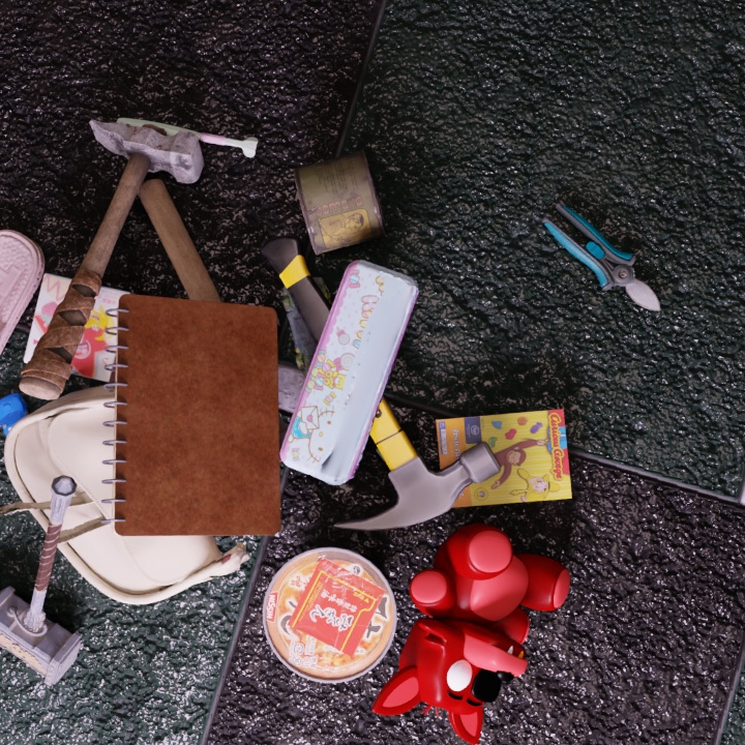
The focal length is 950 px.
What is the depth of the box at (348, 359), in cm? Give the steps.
Opposite edges: (386, 269), (311, 476)
True span ≈ 21.3 cm
Apparent span = sqrt((386 - 311)^2 + (476 - 269)^2) = 220 px
Distance from the camera = focal length * true span / apparent span = 950 * 21.3 / 220 = 92.0 cm
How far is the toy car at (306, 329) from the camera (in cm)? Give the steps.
Opposite edges: (286, 288), (306, 370)
True span ≈ 8.8 cm
Apparent span = sqrt((306 - 286)^2 + (370 - 288)^2) = 84 px
Distance from the camera = focal length * true span / apparent span = 950 * 8.8 / 84 = 99.5 cm
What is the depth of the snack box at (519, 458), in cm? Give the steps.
Opposite edges: (439, 464), (568, 453)
True span ≈ 13.1 cm
Apparent span = sqrt((568 - 439)^2 + (464 - 453)^2) = 129 px
Distance from the camera = focal length * true span / apparent span = 950 * 13.1 / 129 = 96.5 cm
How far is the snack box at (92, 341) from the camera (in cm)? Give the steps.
Opposite edges: (104, 286), (82, 376)
True span ≈ 9.5 cm
Apparent span = sqrt((104 - 82)^2 + (376 - 286)^2) = 93 px
Distance from the camera = focal length * true span / apparent span = 950 * 9.5 / 93 = 97.0 cm
